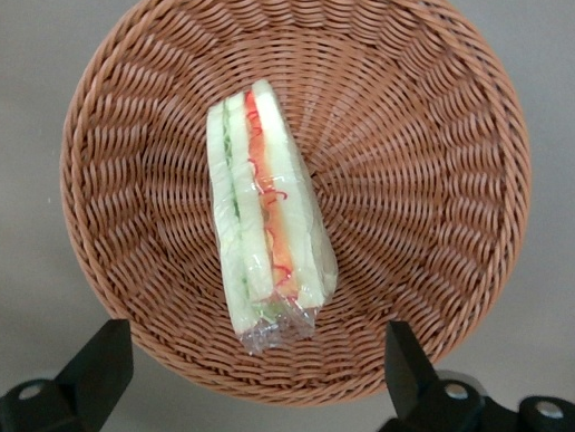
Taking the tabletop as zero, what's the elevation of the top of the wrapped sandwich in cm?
Roughly 13.2 cm.
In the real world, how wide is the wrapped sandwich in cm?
Roughly 5.6 cm.
